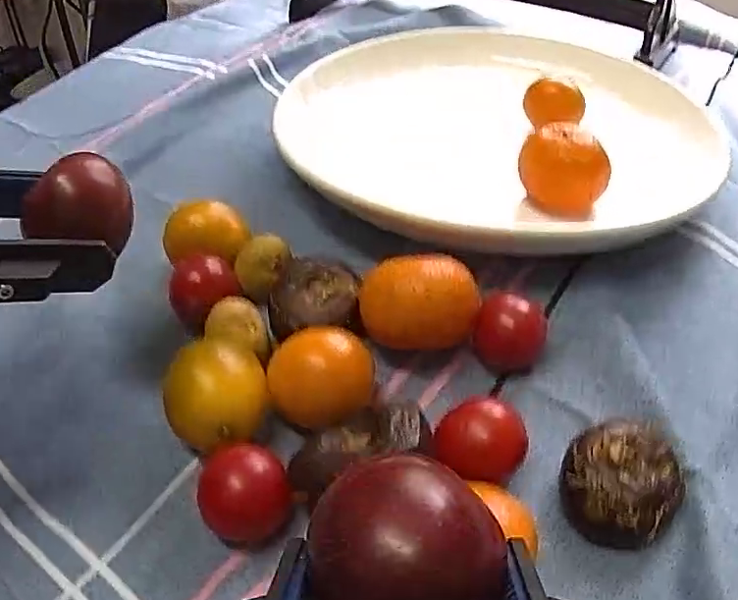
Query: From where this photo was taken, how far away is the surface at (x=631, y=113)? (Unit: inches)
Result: 14.1
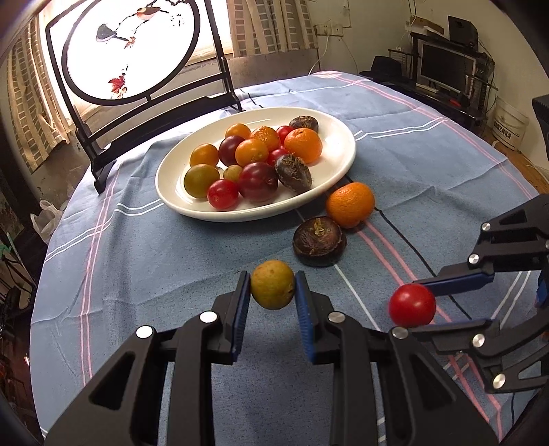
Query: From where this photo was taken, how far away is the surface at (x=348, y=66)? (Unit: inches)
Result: 38.5
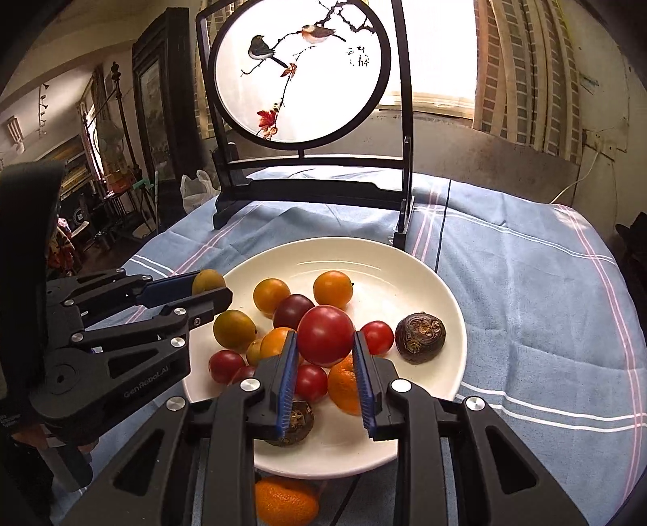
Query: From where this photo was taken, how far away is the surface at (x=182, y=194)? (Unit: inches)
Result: 42.9
